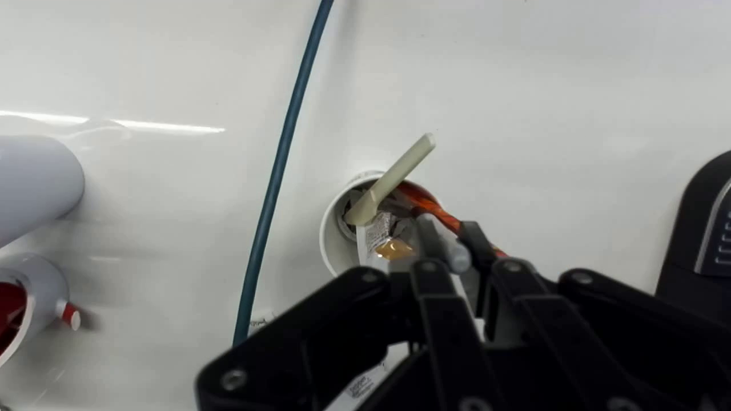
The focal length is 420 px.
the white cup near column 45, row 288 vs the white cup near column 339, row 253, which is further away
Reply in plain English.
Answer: The white cup near column 45, row 288 is the farther one.
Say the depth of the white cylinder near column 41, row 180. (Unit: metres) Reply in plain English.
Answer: It's about 0.309 m away.
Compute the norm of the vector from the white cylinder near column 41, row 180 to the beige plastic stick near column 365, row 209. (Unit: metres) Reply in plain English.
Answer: Close to 0.240 m.
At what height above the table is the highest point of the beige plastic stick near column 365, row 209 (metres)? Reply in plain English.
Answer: Its top is 0.135 m up.
